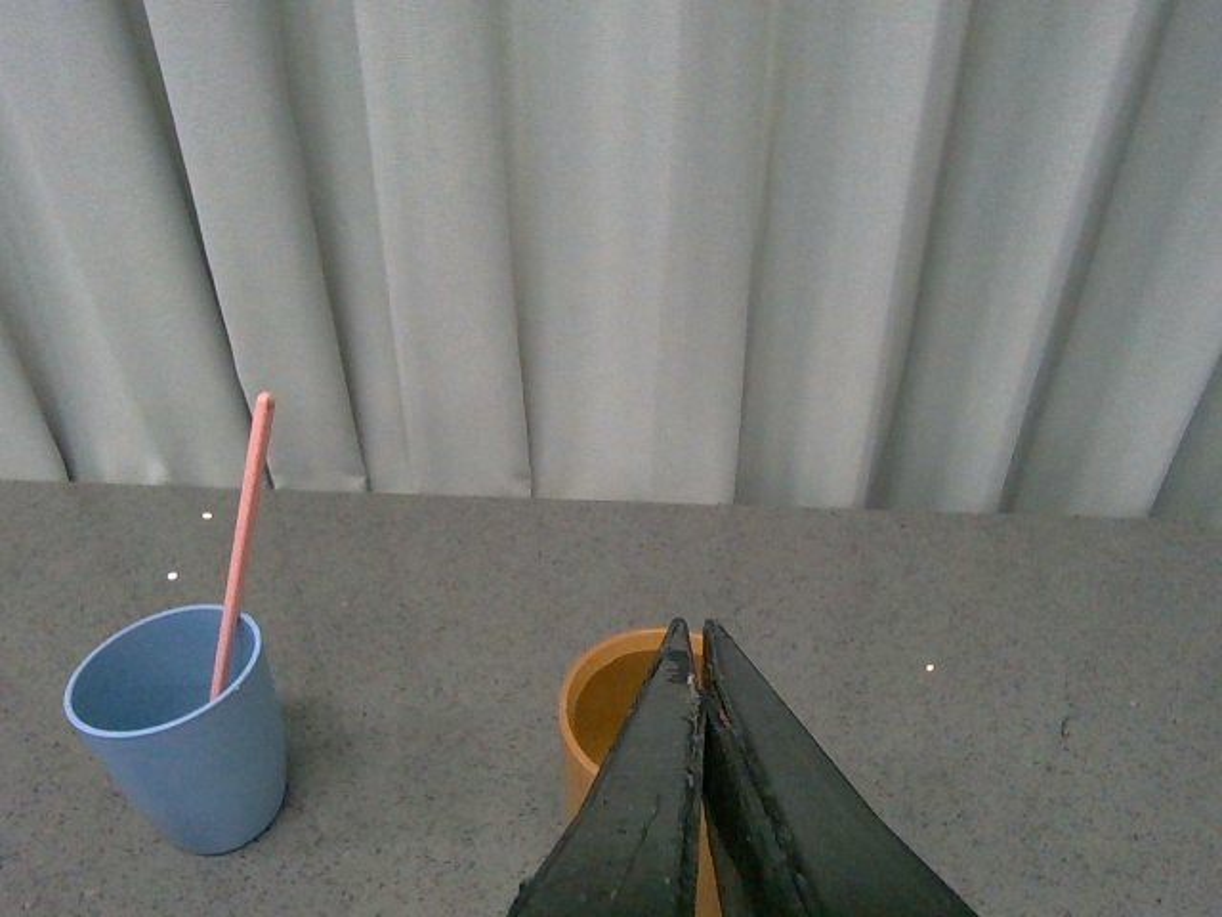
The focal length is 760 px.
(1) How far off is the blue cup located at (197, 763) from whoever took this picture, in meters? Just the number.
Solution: 0.329
